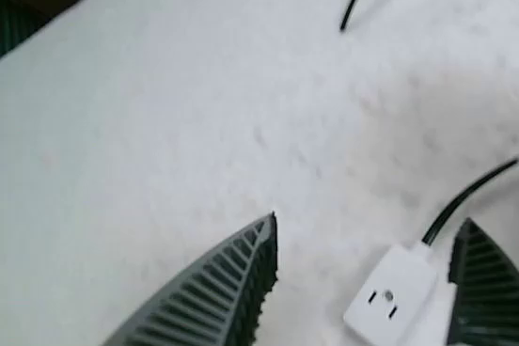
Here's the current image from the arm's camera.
What depth would a depth sensor at the camera report for the white socket?
(a) 39 cm (b) 73 cm (c) 20 cm
(c)
Compute the real length of the white socket.
(a) 5 cm (b) 9 cm
(a)
